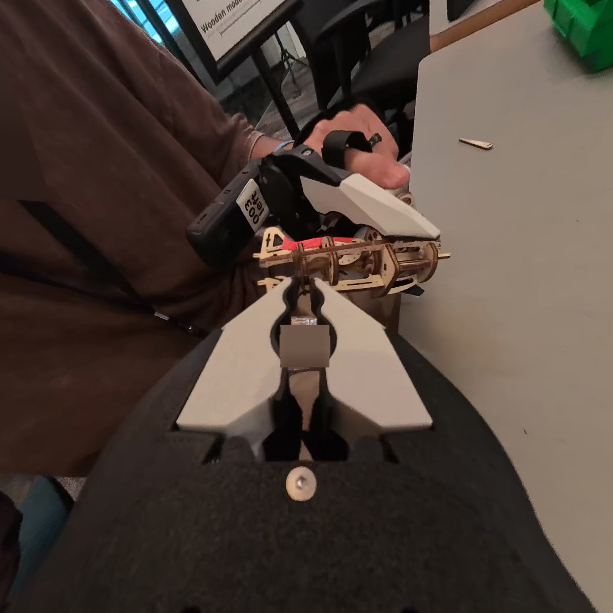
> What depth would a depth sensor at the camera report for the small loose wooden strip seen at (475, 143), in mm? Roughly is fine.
347mm
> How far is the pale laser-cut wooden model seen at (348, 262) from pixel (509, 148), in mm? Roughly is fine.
329mm
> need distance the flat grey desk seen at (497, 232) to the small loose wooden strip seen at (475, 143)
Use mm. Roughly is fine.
164mm
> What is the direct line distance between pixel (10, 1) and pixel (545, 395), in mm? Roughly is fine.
510mm
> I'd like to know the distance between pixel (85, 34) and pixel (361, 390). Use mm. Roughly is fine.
407mm
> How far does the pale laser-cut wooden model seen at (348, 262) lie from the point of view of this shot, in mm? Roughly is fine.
153mm
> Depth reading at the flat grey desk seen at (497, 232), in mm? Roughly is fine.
270mm
